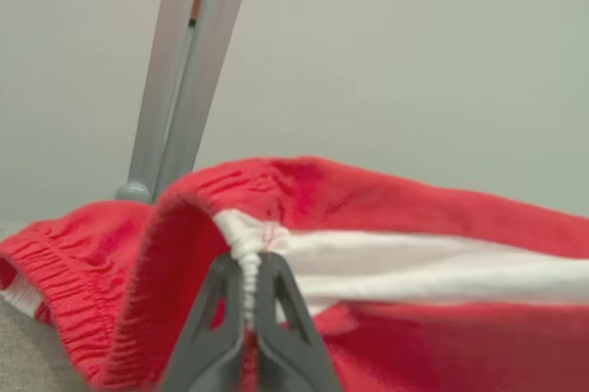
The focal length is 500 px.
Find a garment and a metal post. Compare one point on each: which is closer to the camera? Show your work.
Garment: at (499, 321), depth ≈ 11.7 cm
Metal post: at (193, 36), depth ≈ 50.5 cm
Compare the depths: 11.7 < 50.5
Closer: garment
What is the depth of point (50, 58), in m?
0.47
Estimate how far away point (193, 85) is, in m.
0.54
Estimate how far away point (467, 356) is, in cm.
12.5
